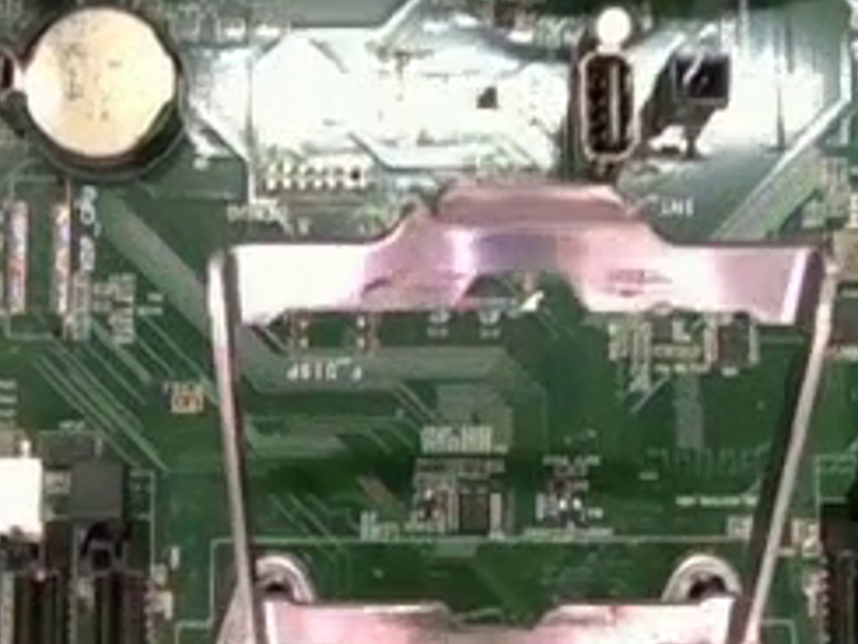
From the camera, how far is the coin battery seen at (96, 92) in inches?
Answer: 7
Can you tell whether the coin battery seen at (96, 92) is broader than 0.4 inches? True or false?
Answer: true
Distance of the cpu cover seen at (527, 257) from the lens in inches?
Answer: 5
